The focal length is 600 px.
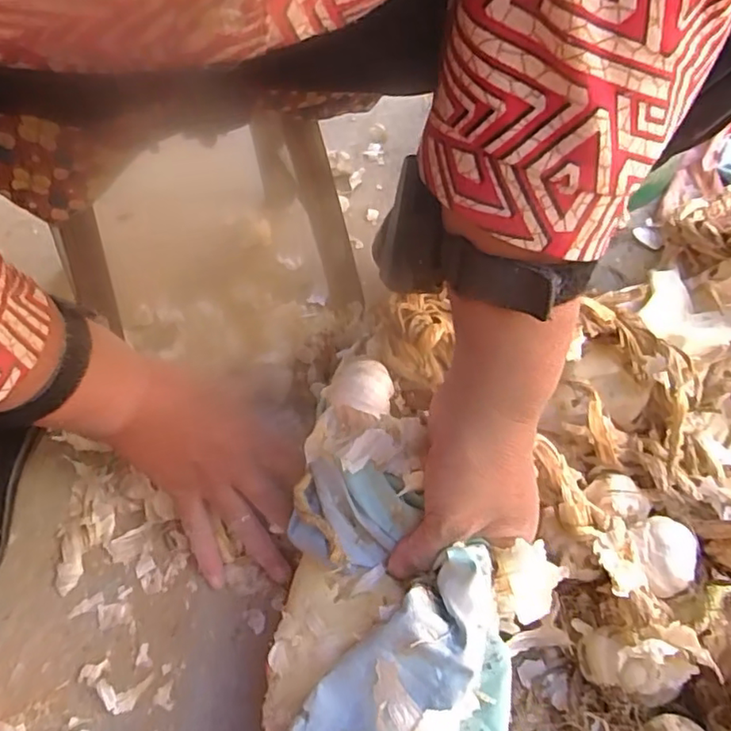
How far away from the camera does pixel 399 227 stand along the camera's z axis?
308 millimetres

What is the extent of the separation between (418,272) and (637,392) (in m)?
0.238

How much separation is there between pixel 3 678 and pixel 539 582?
33.4 centimetres

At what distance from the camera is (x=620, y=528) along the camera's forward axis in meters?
0.371

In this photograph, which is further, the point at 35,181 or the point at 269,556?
the point at 269,556

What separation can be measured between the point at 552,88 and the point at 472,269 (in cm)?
8.1

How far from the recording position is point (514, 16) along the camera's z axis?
0.203 meters

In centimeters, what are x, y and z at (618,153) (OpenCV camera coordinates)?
(9.3, -7.8, 22.1)

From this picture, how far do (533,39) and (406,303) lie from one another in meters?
0.209

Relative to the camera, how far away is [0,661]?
1.251 feet

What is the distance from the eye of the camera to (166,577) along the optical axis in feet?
1.367

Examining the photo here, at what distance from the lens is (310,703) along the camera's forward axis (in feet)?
0.962

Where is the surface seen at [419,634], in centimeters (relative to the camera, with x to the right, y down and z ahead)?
(2.4, 12.1, 27.1)

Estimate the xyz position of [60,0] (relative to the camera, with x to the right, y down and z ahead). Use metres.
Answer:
(-0.074, -0.089, 0.147)

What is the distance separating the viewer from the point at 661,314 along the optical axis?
50.8 cm

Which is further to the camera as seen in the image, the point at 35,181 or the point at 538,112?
the point at 35,181

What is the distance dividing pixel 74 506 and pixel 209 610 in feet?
0.433

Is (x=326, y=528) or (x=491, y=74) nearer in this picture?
(x=491, y=74)

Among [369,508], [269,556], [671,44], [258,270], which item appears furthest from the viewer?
[258,270]

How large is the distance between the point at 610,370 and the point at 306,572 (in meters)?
0.273

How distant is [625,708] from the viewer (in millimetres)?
347

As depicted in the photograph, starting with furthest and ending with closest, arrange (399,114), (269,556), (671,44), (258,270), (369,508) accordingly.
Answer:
(399,114), (258,270), (269,556), (369,508), (671,44)

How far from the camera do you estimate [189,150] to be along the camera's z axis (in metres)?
0.621
